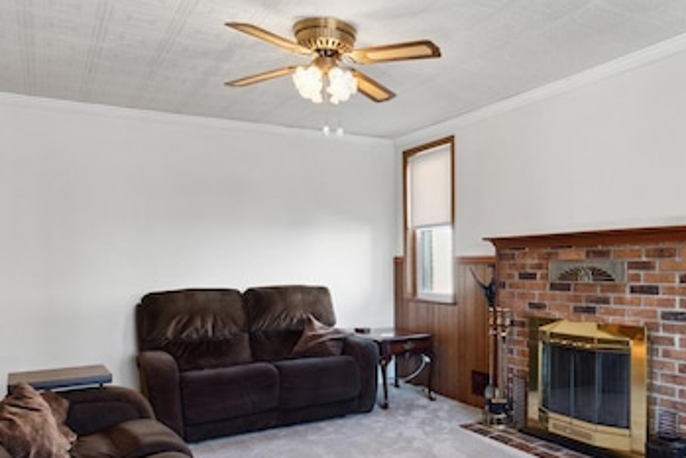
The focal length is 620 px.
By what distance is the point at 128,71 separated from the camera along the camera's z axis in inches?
177

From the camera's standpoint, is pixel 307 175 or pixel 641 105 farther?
pixel 307 175

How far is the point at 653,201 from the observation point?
11.5 ft

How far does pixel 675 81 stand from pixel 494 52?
3.57 feet

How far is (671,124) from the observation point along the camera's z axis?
134 inches

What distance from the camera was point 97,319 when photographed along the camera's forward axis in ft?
17.4

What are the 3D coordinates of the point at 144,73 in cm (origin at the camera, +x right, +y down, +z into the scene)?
(-128, -103, 452)

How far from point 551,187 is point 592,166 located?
43cm

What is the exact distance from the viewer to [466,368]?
5160 mm

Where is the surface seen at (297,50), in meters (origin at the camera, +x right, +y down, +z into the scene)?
(-0.20, -0.90, 3.29)

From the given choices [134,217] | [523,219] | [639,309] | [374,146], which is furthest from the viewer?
[374,146]

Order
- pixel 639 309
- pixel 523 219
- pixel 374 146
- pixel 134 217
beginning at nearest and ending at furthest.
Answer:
pixel 639 309 → pixel 523 219 → pixel 134 217 → pixel 374 146

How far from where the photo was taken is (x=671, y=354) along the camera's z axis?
3.21m

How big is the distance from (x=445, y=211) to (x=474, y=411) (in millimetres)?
1845

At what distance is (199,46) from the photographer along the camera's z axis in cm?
391

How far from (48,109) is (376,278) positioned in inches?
123

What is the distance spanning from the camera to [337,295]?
6213mm

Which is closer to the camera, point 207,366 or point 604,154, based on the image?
point 604,154

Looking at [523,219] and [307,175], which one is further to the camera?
[307,175]

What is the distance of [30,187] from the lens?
5222 mm

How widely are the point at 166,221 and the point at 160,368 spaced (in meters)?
1.51

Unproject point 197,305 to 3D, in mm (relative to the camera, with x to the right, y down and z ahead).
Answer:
(-1128, 628, 5279)

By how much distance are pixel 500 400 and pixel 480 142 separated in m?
2.12
